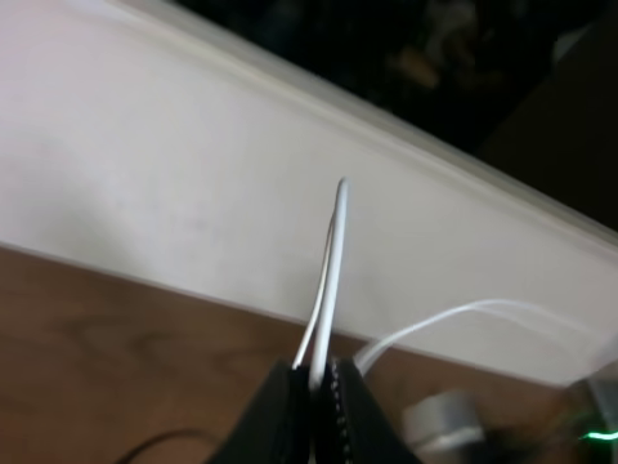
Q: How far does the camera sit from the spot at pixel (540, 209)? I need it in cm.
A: Around 61 centimeters.
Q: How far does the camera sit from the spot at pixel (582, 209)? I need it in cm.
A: Around 68 centimeters.
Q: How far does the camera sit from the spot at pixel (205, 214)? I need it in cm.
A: Around 56 centimeters.
